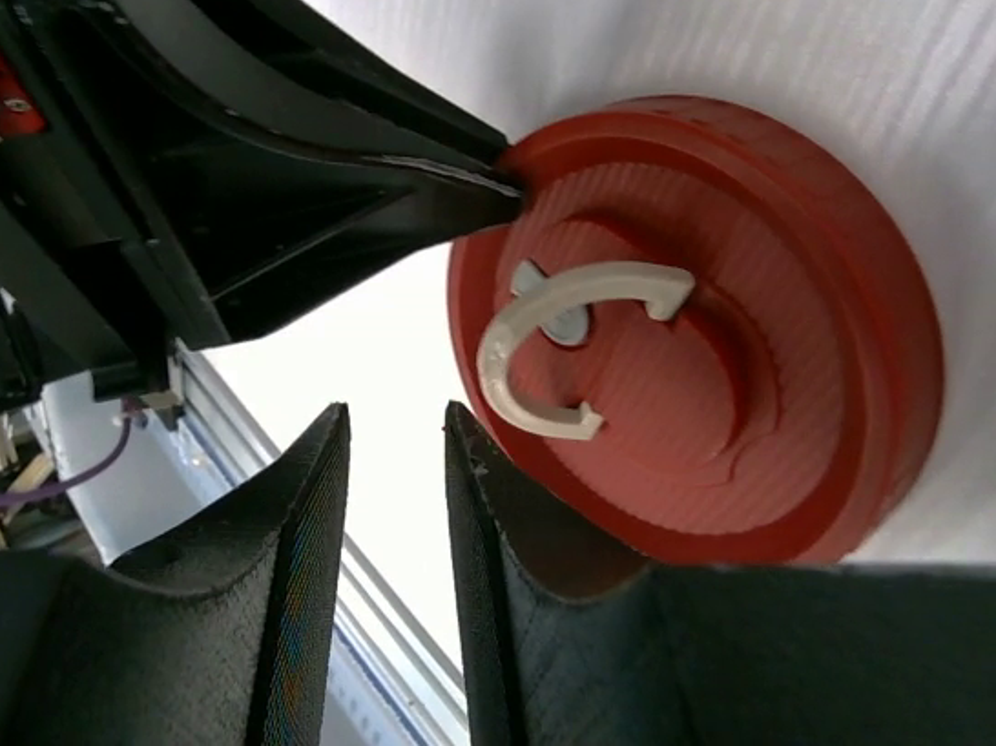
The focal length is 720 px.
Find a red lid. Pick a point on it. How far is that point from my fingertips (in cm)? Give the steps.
Where the fingertips would meet: at (394, 411), depth ≈ 14.9 cm
Red lid: at (770, 416), depth ≈ 14.3 cm
Forward = object depth - fingertip depth = 14.3 - 14.9 = -0.6 cm
Right of the fingertips ≈ 7.6 cm
Down from the fingertips ≈ 0.0 cm
Distance = √(forward² + right² + down²) = √((-0.6)² + 7.6² + 0.0²) = 7.6 cm
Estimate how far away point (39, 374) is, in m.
0.473
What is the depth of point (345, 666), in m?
0.392
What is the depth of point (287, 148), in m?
0.118
